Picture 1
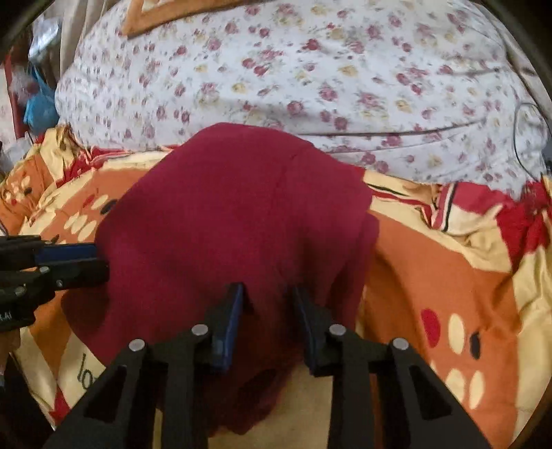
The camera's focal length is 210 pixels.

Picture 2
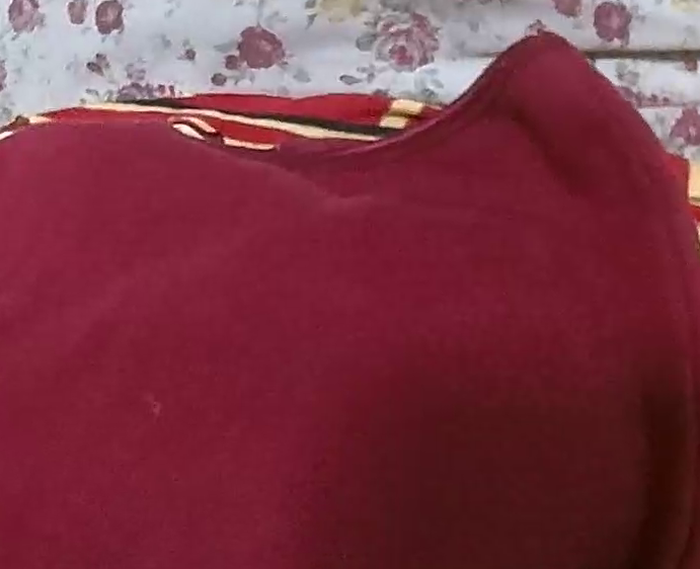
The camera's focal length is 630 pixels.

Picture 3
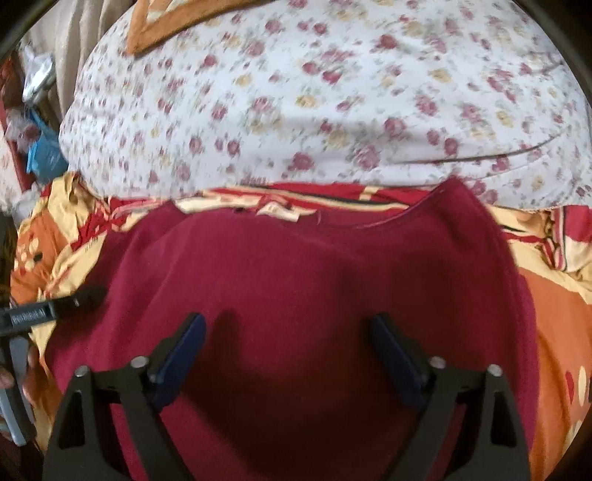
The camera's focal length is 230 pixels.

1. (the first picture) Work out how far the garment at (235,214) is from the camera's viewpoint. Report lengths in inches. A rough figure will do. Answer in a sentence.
I'd estimate 5 inches.
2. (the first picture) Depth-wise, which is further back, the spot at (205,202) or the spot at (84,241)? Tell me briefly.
The spot at (84,241), I'd say.
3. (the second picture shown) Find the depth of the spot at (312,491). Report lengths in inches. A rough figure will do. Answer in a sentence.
Its depth is about 4 inches.
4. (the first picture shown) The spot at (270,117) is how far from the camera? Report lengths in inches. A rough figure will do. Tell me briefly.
11 inches or so.
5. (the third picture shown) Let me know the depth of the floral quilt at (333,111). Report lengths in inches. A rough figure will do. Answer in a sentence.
Its depth is about 8 inches.
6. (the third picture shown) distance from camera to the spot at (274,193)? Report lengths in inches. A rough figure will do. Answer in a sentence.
It's roughly 10 inches from the lens.
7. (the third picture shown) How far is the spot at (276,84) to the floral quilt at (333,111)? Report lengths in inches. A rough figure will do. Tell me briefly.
Around 3 inches.
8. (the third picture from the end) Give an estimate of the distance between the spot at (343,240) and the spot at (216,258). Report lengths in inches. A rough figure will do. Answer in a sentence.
I get 3 inches.
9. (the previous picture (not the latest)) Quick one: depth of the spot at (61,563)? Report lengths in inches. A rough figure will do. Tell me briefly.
4 inches.
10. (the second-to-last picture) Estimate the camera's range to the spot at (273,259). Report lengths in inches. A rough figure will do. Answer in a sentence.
I'd say 6 inches.
